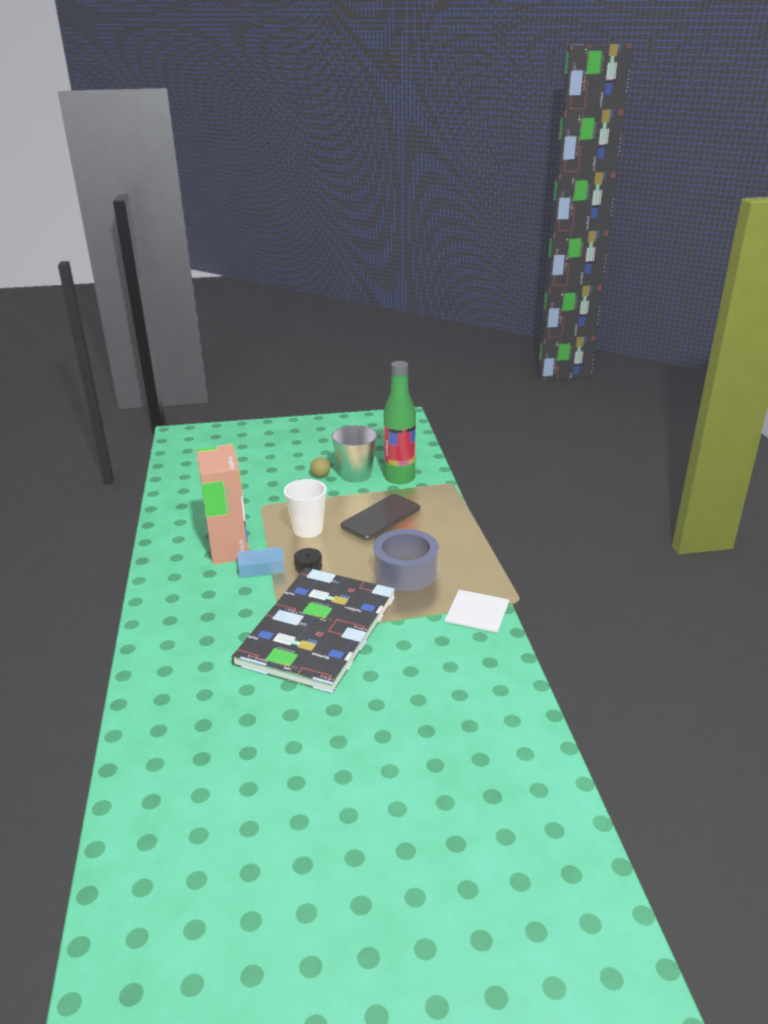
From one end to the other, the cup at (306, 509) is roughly 0.1m.
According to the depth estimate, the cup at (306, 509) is 1.4m from the camera.
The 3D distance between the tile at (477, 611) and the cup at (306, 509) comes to 0.3m.
